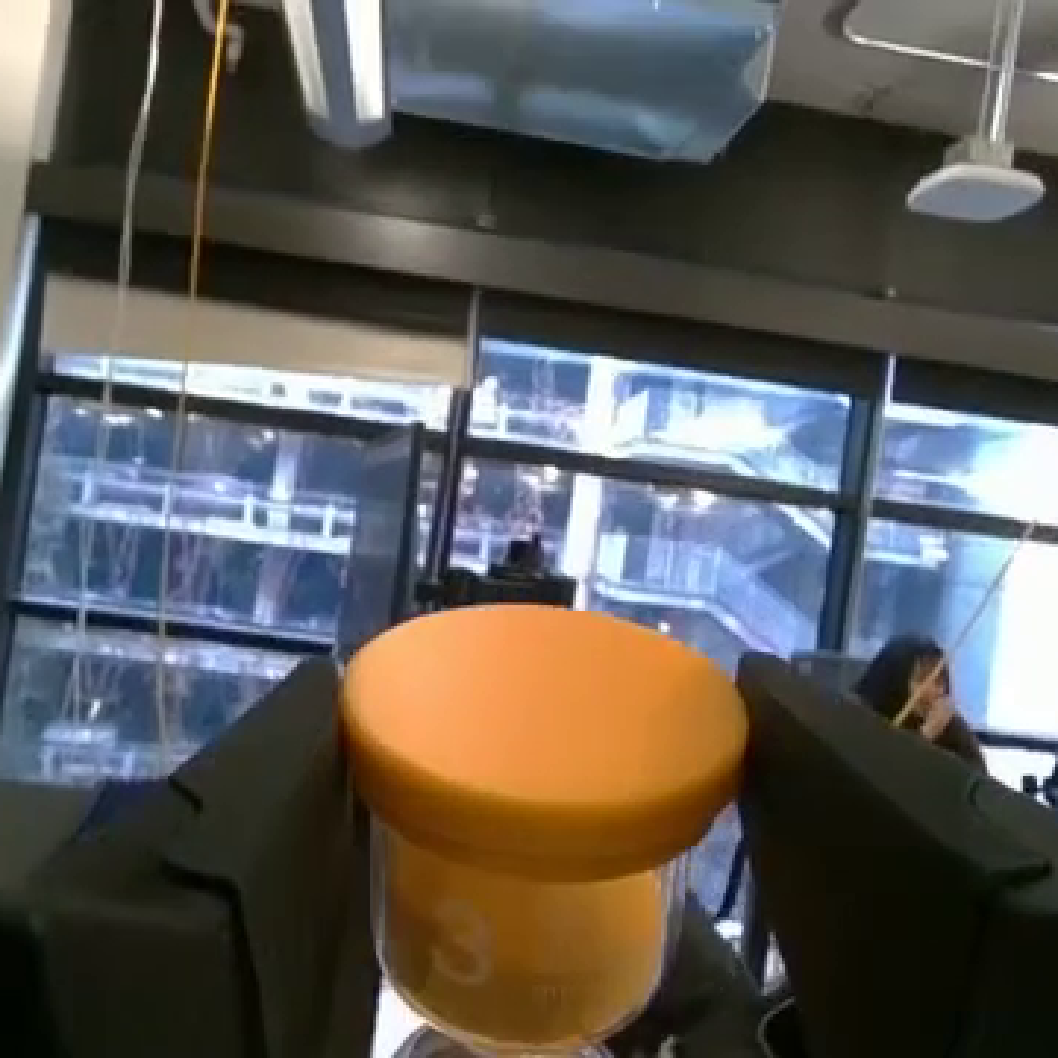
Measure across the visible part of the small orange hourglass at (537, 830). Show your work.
Actual size ≈ 3.3 cm
Opposite edges: (373, 833), (705, 827)
Size in the image = √((705 − 373)² + (833 − 827)²) = 332 px
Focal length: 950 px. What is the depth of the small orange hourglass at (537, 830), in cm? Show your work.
Depth = focal length × actual size / size in the image = 950 × 3.3 / 332 = 9.4 cm
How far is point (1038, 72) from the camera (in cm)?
355.0
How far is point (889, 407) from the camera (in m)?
3.796
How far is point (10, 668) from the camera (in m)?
3.663
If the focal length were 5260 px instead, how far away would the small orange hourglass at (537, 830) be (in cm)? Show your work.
Depth = focal length × actual size / size in the image = 5260 × 3.3 / 332 = 52.3 cm
